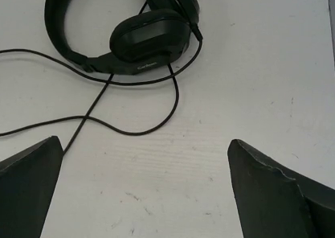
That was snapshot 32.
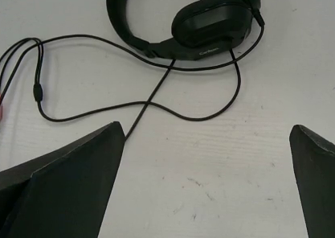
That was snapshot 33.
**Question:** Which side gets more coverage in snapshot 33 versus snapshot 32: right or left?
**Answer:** left

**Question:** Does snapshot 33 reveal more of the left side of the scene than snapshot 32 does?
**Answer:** yes

